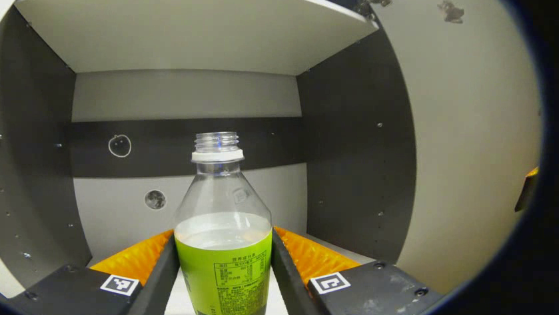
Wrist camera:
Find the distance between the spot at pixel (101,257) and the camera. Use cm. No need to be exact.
28 centimeters
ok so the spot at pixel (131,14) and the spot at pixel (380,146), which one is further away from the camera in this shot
the spot at pixel (380,146)
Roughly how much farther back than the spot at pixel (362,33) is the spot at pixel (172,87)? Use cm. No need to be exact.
6 centimeters
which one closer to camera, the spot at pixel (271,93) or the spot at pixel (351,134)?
the spot at pixel (351,134)
